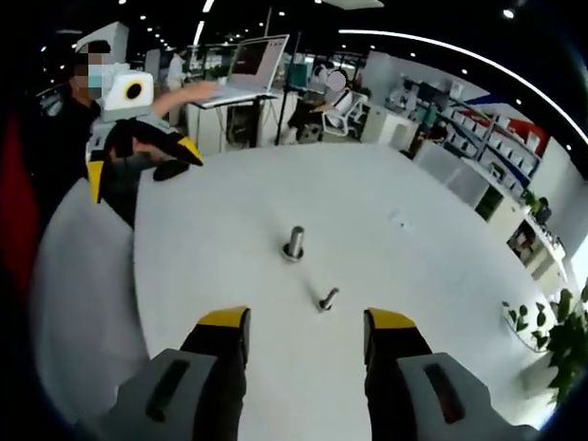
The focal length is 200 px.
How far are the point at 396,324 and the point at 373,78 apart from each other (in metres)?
4.421

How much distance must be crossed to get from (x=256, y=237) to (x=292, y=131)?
2108mm

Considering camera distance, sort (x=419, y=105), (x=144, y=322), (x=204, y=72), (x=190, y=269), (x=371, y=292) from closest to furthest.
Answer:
1. (x=144, y=322)
2. (x=190, y=269)
3. (x=371, y=292)
4. (x=204, y=72)
5. (x=419, y=105)

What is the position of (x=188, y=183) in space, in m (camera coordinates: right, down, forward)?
(-0.265, -0.092, 0.454)

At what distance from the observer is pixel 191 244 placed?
325mm

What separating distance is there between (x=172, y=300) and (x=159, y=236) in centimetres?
14.2

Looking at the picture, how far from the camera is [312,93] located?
1.865m

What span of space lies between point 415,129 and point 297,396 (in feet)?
12.987

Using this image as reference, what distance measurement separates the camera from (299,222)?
41.3cm

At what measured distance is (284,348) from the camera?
0.746 ft

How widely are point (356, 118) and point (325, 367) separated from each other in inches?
136.56

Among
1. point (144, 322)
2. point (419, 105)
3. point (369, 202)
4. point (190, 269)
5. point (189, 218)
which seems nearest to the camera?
point (144, 322)

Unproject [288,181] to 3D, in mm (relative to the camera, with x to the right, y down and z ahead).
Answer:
(-15, -104, 527)

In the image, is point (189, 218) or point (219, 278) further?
point (189, 218)

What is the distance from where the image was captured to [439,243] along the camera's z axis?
1.447ft

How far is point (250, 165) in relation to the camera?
1.830 feet

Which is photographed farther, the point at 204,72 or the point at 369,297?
the point at 204,72

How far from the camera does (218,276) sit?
292 millimetres

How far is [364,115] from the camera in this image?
2857 mm

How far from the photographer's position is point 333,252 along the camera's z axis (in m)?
0.368

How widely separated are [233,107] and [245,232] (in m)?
2.447

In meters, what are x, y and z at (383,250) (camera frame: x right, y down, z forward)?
(0.187, 0.063, 0.392)
